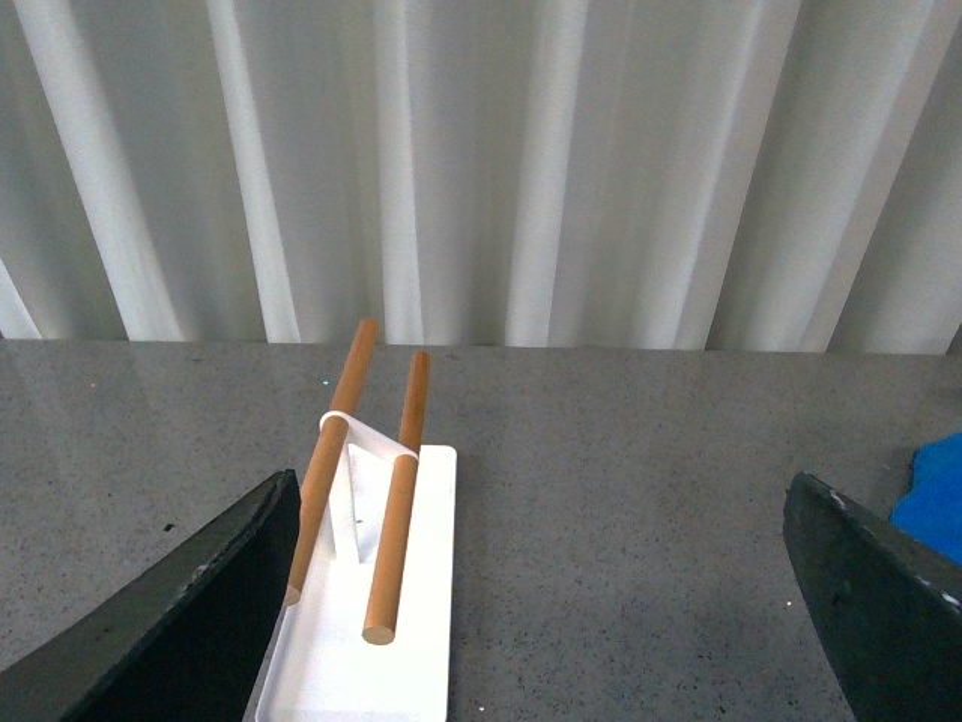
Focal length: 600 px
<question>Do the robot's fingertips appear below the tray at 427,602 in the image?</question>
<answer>no</answer>
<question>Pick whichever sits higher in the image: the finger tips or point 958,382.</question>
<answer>point 958,382</answer>
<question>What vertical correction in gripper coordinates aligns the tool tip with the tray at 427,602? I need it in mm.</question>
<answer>263 millimetres down</answer>
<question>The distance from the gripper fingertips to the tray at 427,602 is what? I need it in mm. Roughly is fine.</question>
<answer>approximately 328 millimetres</answer>
